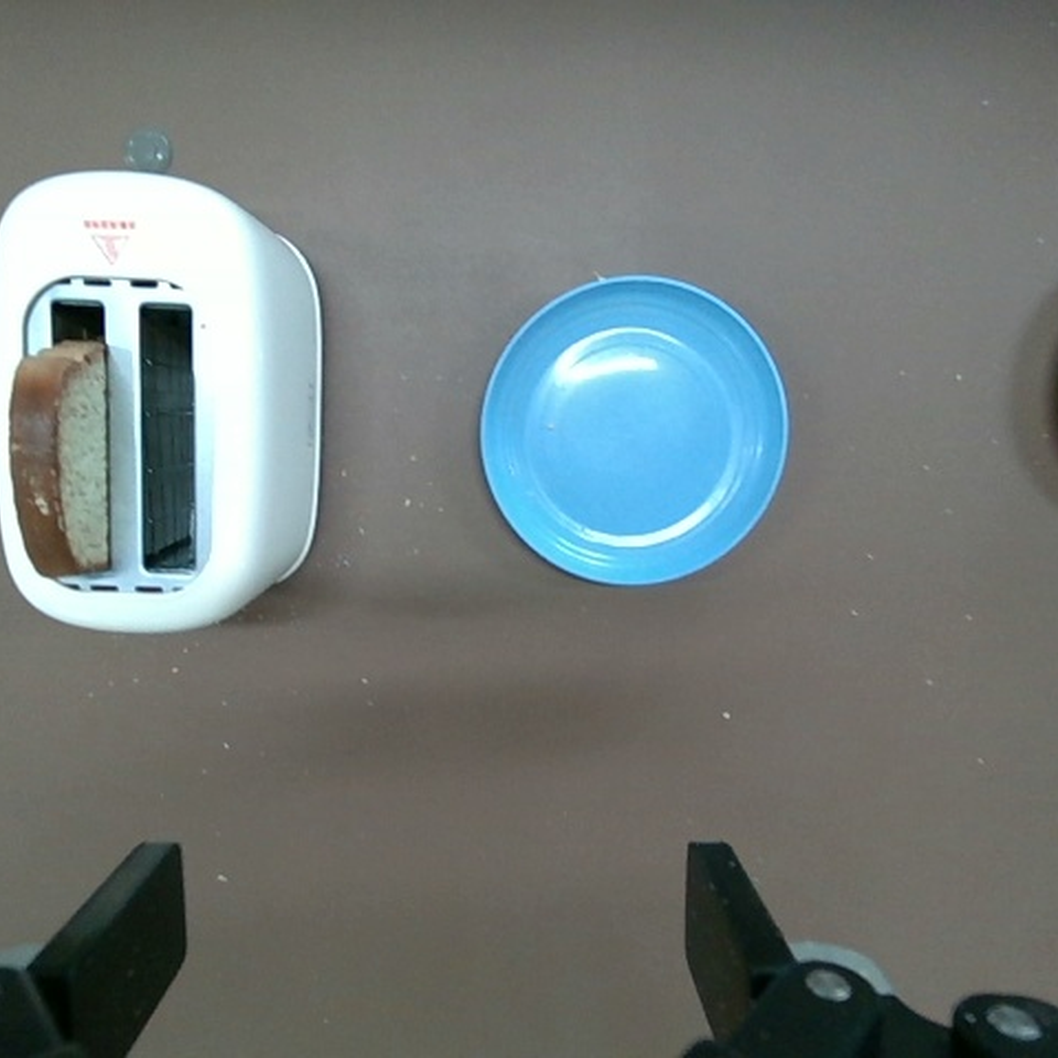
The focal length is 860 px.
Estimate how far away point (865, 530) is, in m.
0.590
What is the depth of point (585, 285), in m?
0.533
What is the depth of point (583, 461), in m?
0.570
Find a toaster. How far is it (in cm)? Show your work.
Position in the image: (254, 373)
Edge pixels: (134, 173), (134, 631)
Size in pixels = 631 - 173 = 458 px
True size ≈ 21.9 cm
Distance from the camera = focal length · true size / size in pixels = 860 · 21.9 / 458 = 41.1 cm
